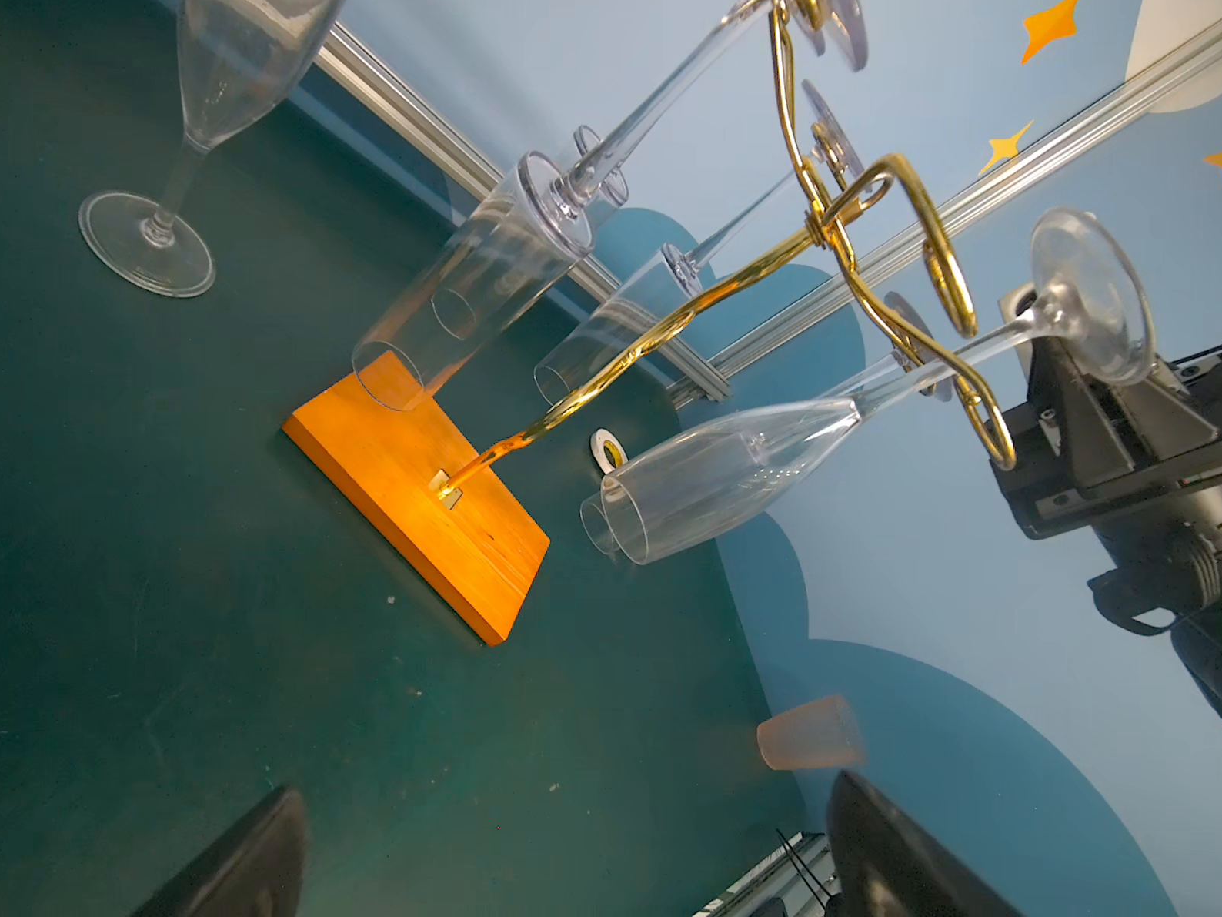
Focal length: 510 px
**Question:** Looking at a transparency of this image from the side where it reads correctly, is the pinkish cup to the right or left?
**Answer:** Right

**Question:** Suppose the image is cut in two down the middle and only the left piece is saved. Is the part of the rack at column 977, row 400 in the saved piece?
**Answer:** No

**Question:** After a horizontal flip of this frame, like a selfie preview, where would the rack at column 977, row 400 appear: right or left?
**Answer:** Left

